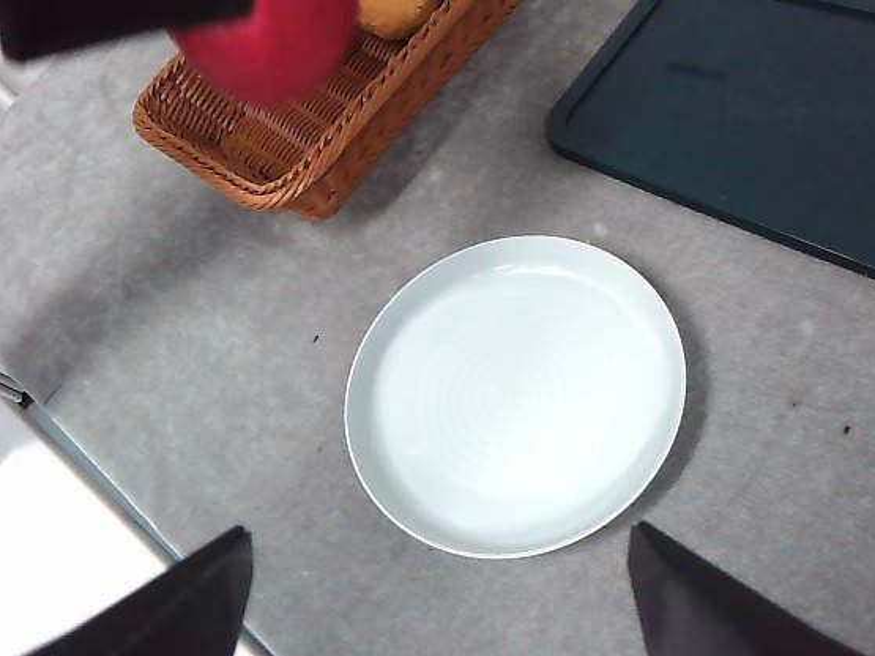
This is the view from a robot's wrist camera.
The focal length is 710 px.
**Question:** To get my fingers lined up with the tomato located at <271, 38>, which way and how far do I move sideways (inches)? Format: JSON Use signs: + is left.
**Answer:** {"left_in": 2.4}

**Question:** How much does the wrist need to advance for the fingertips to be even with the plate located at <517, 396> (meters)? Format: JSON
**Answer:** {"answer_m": 0.255}

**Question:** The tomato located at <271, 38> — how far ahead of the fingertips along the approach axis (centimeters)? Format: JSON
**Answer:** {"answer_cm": 17.7}

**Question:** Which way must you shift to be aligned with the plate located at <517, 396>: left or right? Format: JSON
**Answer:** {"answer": "right"}

